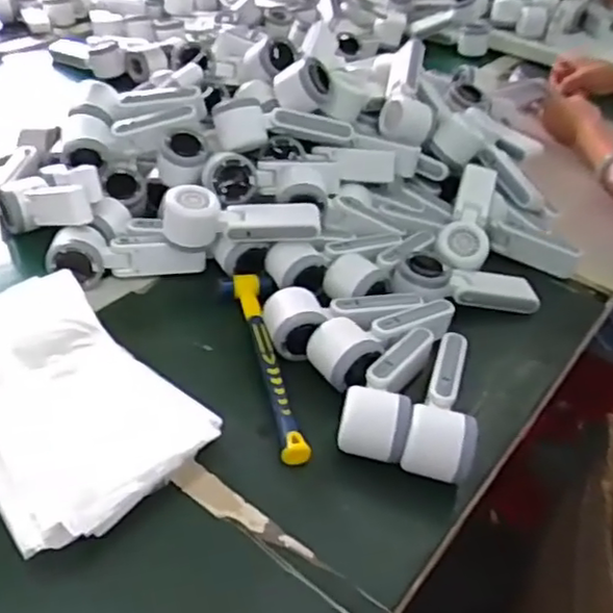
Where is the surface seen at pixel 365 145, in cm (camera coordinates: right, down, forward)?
(7.3, -20.0, 85.1)

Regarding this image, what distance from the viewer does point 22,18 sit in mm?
1303

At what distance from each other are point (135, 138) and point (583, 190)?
2.113 feet

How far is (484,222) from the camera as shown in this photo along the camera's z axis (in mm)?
803

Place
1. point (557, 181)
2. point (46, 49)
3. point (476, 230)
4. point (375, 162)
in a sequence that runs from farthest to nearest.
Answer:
point (46, 49) → point (557, 181) → point (375, 162) → point (476, 230)

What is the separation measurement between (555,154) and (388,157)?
16.05 inches

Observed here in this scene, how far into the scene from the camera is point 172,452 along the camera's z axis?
523mm

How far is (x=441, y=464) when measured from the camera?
22.76 inches

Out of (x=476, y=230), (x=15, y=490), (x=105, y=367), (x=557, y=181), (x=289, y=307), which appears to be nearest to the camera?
(x=15, y=490)

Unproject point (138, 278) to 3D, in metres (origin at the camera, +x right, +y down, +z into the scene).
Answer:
(-0.185, -0.031, 0.745)

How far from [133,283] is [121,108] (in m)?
0.23

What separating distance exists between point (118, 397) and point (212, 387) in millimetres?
107

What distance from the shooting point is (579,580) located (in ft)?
2.42

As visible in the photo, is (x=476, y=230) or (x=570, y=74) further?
(x=570, y=74)

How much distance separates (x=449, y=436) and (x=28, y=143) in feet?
2.14

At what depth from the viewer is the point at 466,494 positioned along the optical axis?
581 millimetres

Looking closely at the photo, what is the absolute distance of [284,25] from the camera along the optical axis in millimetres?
1331

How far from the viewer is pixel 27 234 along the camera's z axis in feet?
2.57

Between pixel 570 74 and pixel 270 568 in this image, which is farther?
pixel 570 74

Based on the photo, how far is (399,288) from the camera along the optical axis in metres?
0.75

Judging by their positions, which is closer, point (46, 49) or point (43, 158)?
point (43, 158)

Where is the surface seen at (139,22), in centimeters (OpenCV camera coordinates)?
(-31.4, -53.7, 126.7)

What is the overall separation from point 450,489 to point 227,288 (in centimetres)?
30.6
